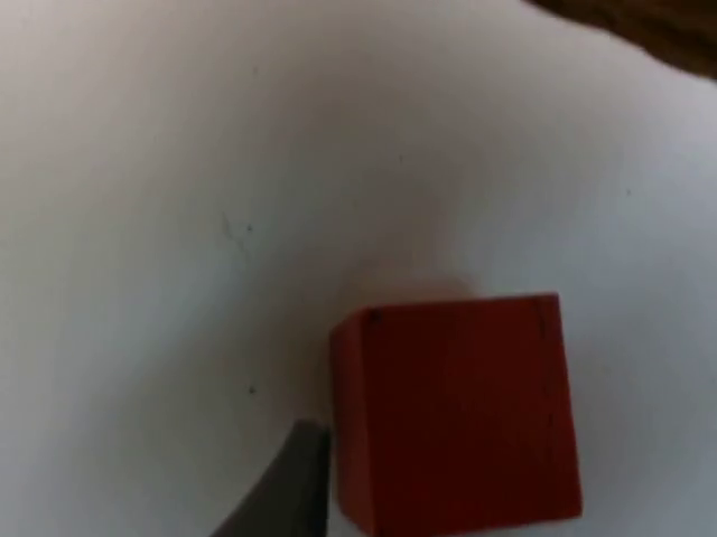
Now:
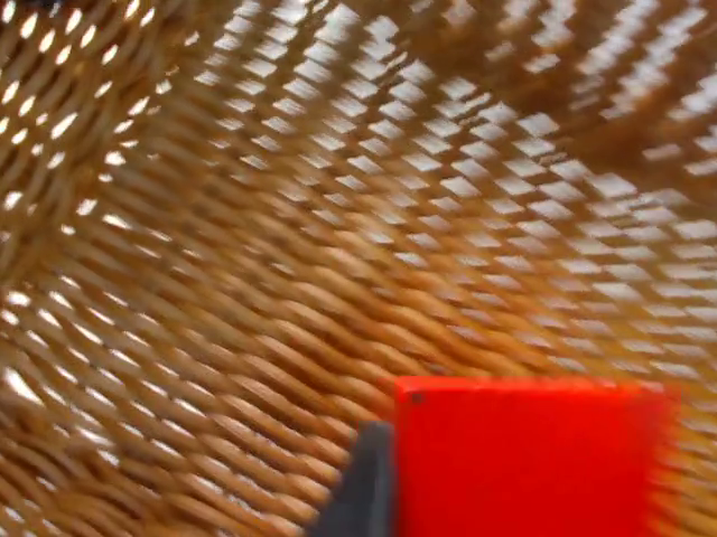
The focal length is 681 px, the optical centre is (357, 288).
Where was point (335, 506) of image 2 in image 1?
on the gripper
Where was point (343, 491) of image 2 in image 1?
on the gripper
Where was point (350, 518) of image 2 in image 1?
on the gripper
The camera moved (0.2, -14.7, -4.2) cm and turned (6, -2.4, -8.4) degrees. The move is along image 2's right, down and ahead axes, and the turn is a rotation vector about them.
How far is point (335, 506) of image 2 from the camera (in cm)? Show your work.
Same point in image 1: it moves with the camera, so can't triangulate
Estimated depth ≈ 8.7 cm
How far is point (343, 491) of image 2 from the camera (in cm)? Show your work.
Same point in image 1: it moves with the camera, so can't triangulate
Estimated depth ≈ 9.0 cm
